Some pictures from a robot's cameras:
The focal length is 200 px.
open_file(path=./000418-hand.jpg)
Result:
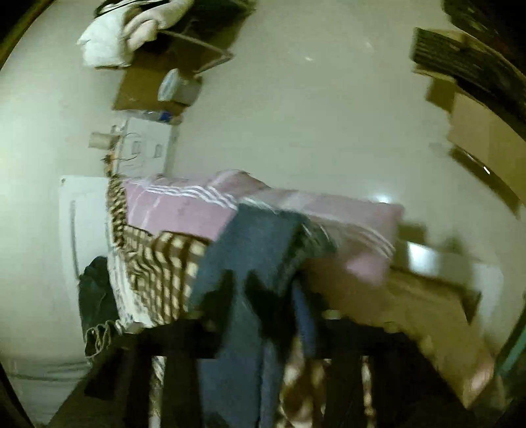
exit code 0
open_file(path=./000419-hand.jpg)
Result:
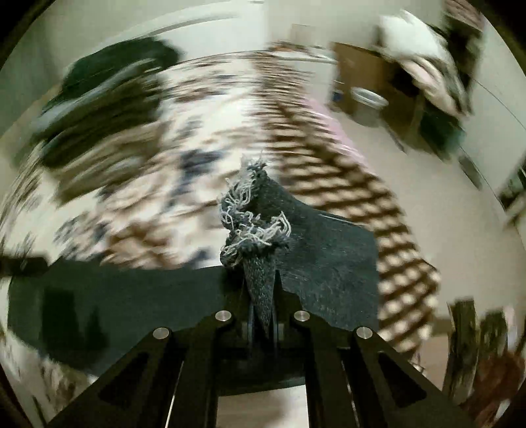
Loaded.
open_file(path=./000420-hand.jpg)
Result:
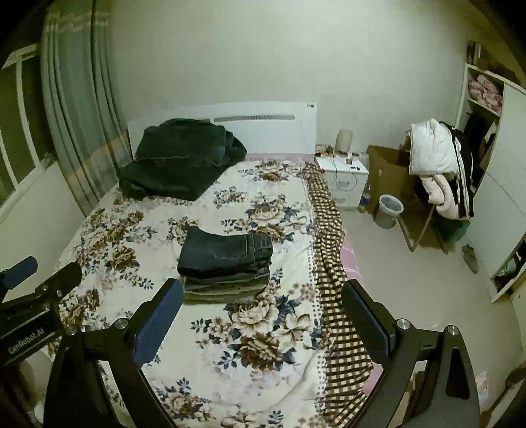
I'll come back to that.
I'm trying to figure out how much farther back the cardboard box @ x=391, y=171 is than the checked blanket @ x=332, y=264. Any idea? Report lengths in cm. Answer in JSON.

{"value_cm": 65.2}

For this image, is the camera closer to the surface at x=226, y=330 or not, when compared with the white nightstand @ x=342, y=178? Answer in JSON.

{"value": true}

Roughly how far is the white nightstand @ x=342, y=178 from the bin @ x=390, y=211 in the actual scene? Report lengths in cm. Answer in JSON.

{"value_cm": 52.8}

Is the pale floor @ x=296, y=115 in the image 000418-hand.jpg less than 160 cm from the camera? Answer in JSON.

{"value": true}

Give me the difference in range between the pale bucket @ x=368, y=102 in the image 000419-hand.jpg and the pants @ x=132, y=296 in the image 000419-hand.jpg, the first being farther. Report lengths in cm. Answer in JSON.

{"value_cm": 92.8}

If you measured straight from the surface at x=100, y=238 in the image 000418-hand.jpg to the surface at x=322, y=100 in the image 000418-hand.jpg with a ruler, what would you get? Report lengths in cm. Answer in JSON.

{"value_cm": 168.9}

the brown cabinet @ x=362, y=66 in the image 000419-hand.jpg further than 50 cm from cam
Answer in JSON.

{"value": true}

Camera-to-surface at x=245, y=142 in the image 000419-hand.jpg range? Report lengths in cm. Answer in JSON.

{"value_cm": 29.0}

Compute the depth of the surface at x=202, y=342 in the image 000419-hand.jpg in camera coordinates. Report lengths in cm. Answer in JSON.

{"value_cm": 6.3}

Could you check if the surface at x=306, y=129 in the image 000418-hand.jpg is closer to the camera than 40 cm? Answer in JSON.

{"value": false}

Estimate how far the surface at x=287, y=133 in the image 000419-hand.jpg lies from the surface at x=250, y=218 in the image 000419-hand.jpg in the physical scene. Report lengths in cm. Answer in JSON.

{"value_cm": 23.8}

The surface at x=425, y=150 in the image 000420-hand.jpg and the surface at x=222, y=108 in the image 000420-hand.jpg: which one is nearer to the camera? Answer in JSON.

{"value": "surface at x=425, y=150 in the image 000420-hand.jpg"}

